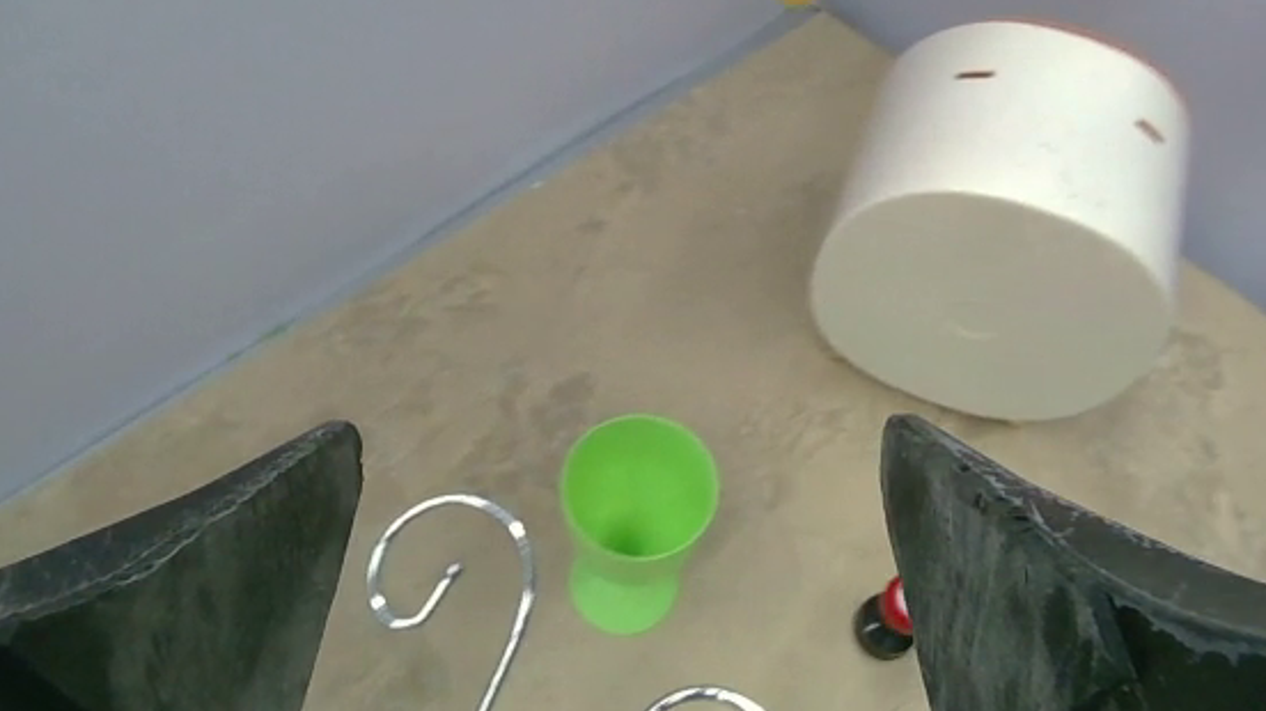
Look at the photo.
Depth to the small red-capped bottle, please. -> Maybe 588mm.
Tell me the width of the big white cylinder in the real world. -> It's about 205mm across.
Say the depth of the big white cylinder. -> 560mm, roughly.
